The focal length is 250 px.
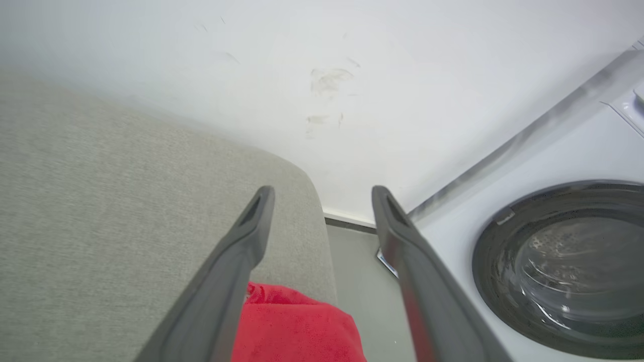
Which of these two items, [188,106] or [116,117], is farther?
[188,106]

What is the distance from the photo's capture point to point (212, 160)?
1.119 ft

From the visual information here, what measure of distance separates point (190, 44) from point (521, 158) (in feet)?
2.515

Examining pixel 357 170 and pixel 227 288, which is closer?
pixel 227 288

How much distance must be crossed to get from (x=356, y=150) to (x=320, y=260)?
1.195ft

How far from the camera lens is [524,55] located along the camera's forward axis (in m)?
0.505

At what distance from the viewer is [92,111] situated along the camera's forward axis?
11.38 inches

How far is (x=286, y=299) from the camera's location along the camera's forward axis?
0.254 meters

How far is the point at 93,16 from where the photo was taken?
359 mm

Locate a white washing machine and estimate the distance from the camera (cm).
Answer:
[553, 151], 54.0 cm

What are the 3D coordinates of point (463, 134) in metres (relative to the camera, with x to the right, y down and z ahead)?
(0.379, -0.113, 0.646)

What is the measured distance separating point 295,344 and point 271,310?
3.7 cm

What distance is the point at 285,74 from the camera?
0.471 m

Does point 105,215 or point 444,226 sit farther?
point 444,226

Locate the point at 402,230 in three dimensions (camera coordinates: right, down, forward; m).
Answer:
(0.027, 0.018, 0.082)

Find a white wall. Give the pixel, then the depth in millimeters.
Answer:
(301, 75), 478 millimeters

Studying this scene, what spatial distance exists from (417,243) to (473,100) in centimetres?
63.0

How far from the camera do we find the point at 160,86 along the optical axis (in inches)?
17.86

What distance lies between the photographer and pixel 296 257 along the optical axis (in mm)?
316
